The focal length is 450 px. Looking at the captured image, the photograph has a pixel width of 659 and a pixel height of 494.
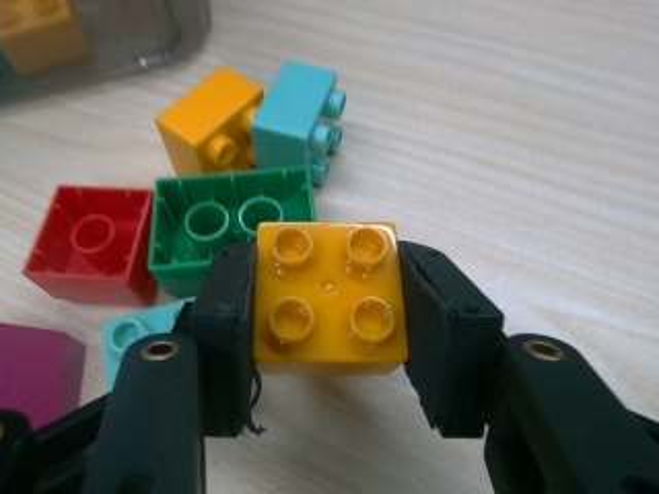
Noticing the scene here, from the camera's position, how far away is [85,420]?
0.201 feet

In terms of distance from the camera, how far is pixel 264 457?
121 mm

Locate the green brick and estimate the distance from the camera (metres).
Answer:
(227, 221), 0.129 metres

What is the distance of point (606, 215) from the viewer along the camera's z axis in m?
0.164

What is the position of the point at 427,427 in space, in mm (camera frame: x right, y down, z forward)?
(27, 50, 127)

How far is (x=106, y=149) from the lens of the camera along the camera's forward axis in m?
0.171

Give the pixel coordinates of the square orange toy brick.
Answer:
(328, 299)

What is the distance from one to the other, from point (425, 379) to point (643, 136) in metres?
0.158

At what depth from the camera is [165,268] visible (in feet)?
0.389

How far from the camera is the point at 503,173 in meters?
0.172

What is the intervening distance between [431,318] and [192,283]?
0.245ft

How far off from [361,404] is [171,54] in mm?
159

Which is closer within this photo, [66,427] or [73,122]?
[66,427]

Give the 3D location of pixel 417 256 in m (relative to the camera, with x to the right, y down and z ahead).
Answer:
(0.018, 0.002, 0.094)

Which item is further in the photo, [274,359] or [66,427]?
[274,359]

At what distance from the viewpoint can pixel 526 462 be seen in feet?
0.221

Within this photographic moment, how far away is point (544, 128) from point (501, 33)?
58mm

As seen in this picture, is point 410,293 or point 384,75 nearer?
point 410,293

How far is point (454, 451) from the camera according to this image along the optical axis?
12.4cm
